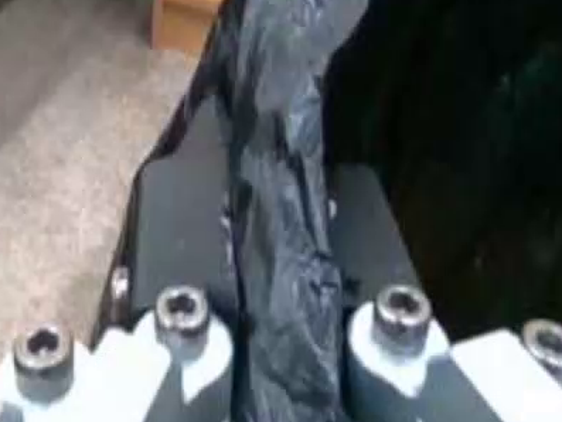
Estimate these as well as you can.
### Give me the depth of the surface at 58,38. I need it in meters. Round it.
~0.90m

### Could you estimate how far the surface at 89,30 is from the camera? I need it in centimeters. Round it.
~92cm

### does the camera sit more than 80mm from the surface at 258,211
yes

